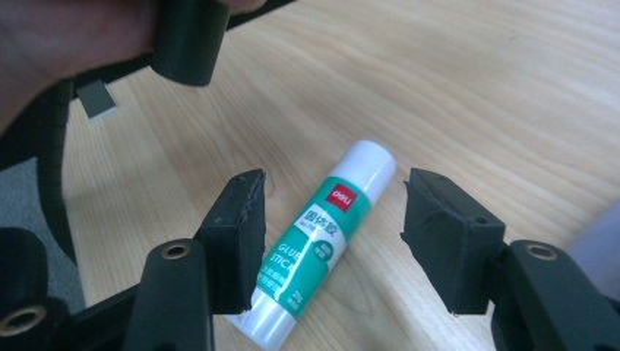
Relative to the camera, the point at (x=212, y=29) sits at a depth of 5 inches.
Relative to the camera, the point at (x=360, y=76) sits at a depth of 9 inches.
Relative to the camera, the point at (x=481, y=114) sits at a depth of 7 inches.
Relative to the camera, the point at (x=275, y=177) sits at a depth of 7 inches.
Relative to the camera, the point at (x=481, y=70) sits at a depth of 8 inches.
